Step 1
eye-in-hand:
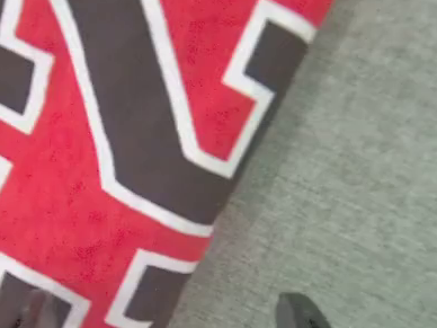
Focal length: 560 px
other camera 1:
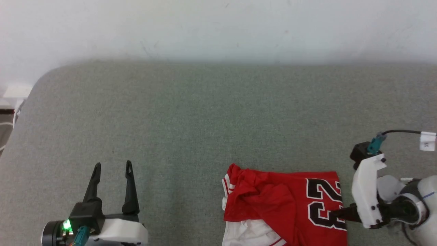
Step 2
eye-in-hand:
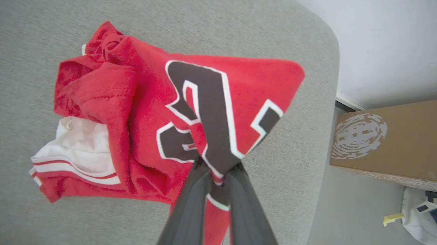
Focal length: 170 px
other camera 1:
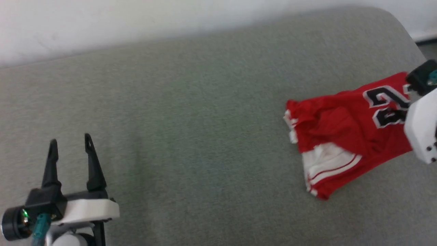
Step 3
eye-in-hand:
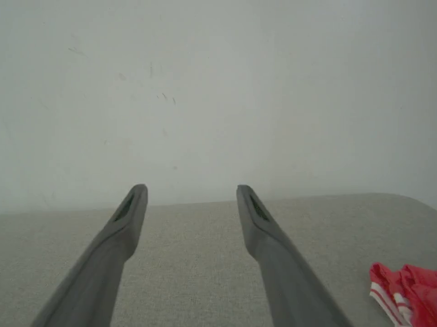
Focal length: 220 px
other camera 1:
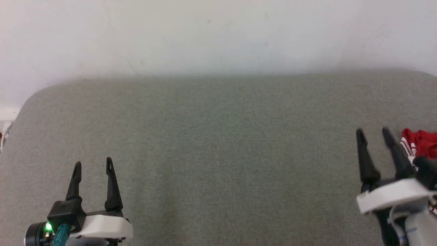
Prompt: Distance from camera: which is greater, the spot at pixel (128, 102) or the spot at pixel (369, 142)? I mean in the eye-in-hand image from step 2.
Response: Probably the spot at pixel (369, 142).

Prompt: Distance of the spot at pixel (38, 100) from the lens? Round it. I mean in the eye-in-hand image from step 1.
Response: I'd say 0.10 m.

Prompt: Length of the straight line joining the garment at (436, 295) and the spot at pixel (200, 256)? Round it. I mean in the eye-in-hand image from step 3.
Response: Estimated: 0.23 m.

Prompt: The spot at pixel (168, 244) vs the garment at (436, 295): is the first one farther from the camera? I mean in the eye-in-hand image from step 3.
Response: yes

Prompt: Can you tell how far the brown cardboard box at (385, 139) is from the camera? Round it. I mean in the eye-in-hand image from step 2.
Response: Approximately 0.52 m.

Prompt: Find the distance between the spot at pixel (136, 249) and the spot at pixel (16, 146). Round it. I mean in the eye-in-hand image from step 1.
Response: approx 0.03 m

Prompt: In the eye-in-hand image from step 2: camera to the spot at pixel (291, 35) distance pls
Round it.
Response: Approximately 0.29 m.

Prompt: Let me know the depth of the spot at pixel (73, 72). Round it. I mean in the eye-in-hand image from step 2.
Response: Estimated at 0.17 m.

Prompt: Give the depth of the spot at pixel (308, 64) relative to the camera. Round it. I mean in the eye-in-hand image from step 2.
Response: About 0.30 m.

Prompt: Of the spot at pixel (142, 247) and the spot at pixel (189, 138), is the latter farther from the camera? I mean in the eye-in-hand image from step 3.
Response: yes

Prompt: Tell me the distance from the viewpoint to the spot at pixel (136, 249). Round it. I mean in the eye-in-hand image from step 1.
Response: Maybe 0.10 m.

